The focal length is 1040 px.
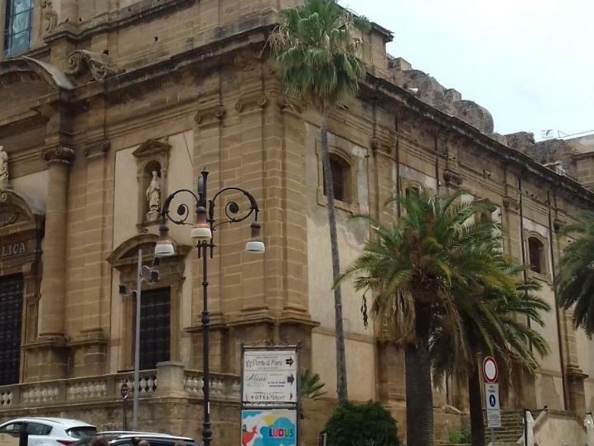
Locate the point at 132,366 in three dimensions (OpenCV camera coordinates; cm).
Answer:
(-493, 432, 3133)

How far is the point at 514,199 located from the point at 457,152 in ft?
16.2

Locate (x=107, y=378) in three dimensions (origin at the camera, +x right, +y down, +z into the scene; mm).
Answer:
(-5009, 4100, 27487)

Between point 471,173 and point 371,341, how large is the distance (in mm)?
10545

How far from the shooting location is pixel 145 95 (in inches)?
1320

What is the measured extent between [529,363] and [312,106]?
379 inches

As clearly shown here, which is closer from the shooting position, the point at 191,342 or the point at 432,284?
the point at 432,284

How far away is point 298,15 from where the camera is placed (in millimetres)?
28438

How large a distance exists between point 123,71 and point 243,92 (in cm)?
530

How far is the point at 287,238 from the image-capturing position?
29.4 metres

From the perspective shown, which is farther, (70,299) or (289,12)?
(70,299)

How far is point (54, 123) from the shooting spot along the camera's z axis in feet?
115

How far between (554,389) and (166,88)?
20713mm

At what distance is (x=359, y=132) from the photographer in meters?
33.6

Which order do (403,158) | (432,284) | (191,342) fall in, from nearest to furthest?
(432,284) < (191,342) < (403,158)

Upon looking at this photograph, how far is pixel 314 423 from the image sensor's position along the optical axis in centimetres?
2879

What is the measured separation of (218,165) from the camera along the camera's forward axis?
31.0 metres

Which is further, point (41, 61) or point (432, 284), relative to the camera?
point (41, 61)

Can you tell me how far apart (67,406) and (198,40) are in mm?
11930

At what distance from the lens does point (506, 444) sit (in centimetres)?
3247

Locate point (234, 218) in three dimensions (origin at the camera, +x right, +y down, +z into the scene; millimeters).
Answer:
(-1774, -131, 29741)

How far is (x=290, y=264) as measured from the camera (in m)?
29.2

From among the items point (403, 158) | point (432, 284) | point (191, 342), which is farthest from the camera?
point (403, 158)
